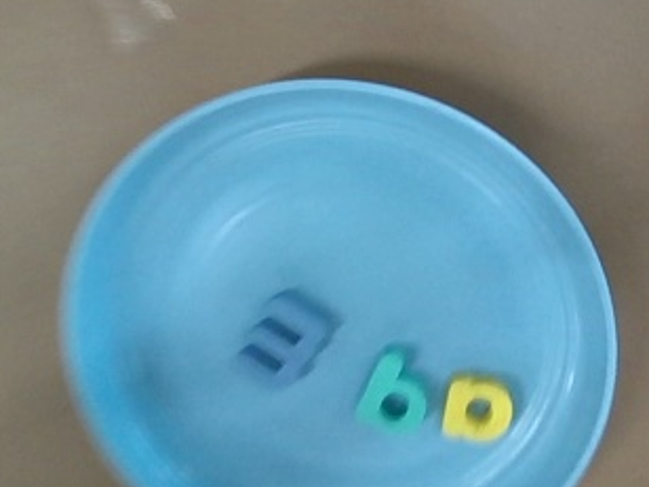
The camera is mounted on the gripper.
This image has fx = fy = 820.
**Does point (310, 186) fall at a range of less than 60 cm from the camera?**
yes

**distance from camera to point (350, 68)?**
around 28 cm

**For this image, determine the depth of point (293, 310).**
around 30 cm

